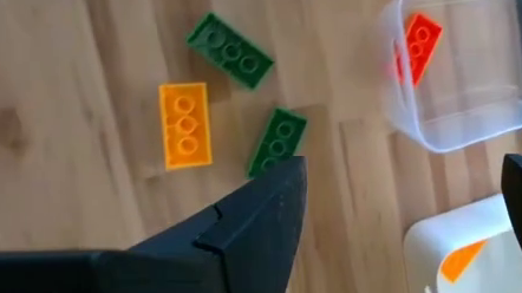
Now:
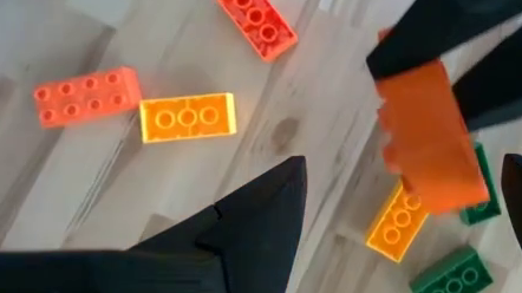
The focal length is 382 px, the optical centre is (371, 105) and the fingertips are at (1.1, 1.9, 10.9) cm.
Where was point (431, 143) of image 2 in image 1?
out of view
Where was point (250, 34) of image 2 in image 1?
out of view
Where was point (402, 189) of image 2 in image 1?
[165, 100]
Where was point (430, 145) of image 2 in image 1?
out of view
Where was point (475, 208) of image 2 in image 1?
[245, 71]
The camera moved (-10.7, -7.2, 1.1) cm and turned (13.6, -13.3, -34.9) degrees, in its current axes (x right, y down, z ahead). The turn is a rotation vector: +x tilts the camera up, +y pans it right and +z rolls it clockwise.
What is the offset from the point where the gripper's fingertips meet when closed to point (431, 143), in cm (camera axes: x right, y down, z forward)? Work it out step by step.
Match in image 1: out of view, so can't triangulate
Estimated depth ≈ 11.3 cm
Right of the camera = (x - centre x) * depth / focal length = (431 - 371) * 11.3 / 382 = 1.8 cm
Down from the camera = (y - centre y) * depth / focal length = (143 - 105) * 11.3 / 382 = 1.1 cm
From the fingertips = (right, down, depth) - fingertips = (1.8, 1.1, 11.3) - (1.1, 1.9, 10.9) = (0.7, -0.8, 0.4) cm
Between the fingers? maybe
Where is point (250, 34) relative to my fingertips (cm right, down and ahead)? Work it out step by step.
Match in image 1: out of view, so can't triangulate
Estimated depth ≈ 30.2 cm
Right of the camera = (x - centre x) * depth / focal length = (250 - 371) * 30.2 / 382 = -9.6 cm
Down from the camera = (y - centre y) * depth / focal length = (34 - 105) * 30.2 / 382 = -5.6 cm
From the fingertips = (right, down, depth) - fingertips = (-9.6, -5.6, 30.2) - (1.1, 1.9, 10.9) = (-10.7, -7.5, 19.3) cm
Between the fingers? no
